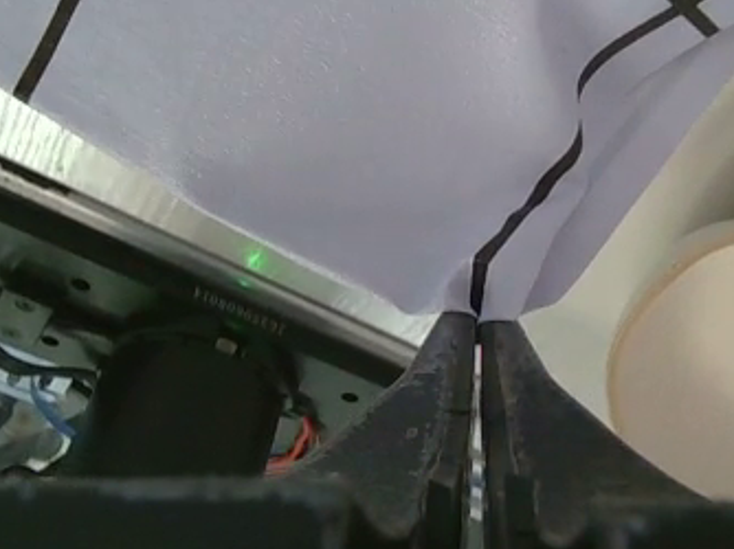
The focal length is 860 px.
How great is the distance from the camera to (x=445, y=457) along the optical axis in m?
0.084

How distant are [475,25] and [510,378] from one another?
11.9 centimetres

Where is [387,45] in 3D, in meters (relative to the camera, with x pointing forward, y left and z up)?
(0.209, -0.005, 0.056)

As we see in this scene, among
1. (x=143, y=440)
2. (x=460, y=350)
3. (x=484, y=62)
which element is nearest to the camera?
(x=460, y=350)

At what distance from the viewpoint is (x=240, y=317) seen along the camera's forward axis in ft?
0.979

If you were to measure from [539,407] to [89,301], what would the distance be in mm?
250

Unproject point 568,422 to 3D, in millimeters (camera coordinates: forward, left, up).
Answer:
(92, -22, -16)

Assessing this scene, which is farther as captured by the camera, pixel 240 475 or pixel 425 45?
pixel 240 475

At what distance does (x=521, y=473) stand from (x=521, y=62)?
14.7cm

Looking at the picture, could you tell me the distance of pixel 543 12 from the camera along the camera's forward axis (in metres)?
0.193

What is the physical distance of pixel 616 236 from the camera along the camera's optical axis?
0.252m

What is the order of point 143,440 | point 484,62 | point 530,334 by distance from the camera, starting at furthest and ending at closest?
point 530,334 → point 143,440 → point 484,62

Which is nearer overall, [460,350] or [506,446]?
[506,446]

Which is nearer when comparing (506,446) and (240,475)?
(506,446)

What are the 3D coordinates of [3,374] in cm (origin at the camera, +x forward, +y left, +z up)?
(36.1, 14.1, -3.9)

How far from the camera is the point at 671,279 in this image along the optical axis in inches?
8.28

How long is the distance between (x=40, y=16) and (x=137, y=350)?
0.386ft

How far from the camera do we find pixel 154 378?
28.3cm

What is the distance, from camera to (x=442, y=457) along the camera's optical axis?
0.084 meters

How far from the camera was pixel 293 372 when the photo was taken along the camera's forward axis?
313 mm

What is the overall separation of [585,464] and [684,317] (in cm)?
19.4

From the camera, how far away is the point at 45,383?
1.151 feet

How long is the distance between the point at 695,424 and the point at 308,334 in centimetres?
13.9
